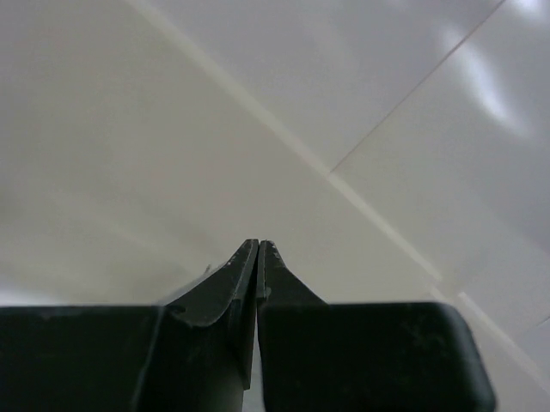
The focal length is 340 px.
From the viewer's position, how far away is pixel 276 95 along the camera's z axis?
23.31 inches

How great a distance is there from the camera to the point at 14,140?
51.0 cm

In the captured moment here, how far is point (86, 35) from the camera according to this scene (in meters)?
0.463

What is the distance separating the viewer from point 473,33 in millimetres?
629

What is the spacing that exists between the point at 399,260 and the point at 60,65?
0.817 meters

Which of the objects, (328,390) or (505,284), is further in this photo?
(505,284)

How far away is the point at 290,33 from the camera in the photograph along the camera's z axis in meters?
0.550

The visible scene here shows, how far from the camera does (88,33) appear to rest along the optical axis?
46.2cm

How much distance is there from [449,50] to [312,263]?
522 mm

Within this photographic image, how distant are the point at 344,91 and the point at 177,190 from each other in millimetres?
359

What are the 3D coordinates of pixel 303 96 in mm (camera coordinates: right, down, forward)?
(64, -207, 606)

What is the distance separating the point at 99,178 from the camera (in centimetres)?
57.0

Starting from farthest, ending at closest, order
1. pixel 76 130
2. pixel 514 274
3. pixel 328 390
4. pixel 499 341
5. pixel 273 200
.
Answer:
1. pixel 514 274
2. pixel 499 341
3. pixel 273 200
4. pixel 76 130
5. pixel 328 390

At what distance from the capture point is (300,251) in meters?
0.763

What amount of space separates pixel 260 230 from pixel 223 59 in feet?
1.103

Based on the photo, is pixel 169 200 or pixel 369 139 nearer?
pixel 169 200

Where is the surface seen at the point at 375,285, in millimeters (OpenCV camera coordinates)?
(285, 198, 887)

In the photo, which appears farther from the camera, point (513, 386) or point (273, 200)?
point (513, 386)

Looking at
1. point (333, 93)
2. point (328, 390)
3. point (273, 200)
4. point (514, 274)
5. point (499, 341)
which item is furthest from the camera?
point (514, 274)

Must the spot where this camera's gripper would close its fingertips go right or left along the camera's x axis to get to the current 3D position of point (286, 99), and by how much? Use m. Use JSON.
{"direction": "right", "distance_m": 0.037}

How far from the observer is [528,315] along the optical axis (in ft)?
3.806

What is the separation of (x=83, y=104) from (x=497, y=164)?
87.5 centimetres

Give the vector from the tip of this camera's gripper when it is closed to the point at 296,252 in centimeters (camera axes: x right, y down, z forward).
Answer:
(6.7, 7.9, 61.3)

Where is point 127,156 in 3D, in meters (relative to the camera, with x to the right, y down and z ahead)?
(-0.237, -0.091, 0.561)

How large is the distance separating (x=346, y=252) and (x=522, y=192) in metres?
0.492

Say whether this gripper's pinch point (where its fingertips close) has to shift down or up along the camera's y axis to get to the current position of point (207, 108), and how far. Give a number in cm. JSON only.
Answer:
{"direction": "up", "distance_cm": 18.6}

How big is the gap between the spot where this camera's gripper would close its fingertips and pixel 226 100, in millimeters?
463
